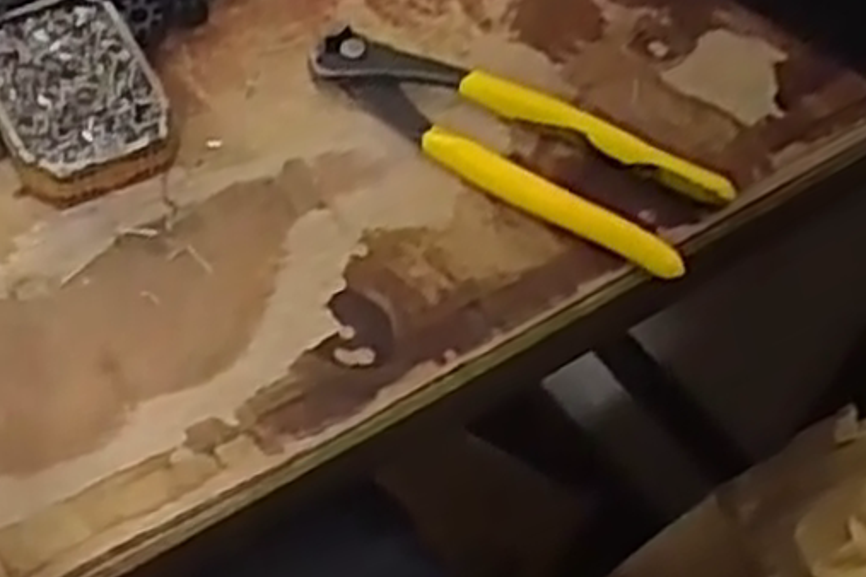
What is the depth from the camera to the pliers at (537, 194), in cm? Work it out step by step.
Edge pixels: (310, 72), (679, 252)
Actual size across the line of sight ≈ 15.6 cm
Size in pixels = √((679 − 310)² + (252 − 72)²) = 411 px
Focal length ≈ 1240 px
Depth = focal length × actual size / size in pixels = 1240 × 15.6 / 411 = 47.1 cm
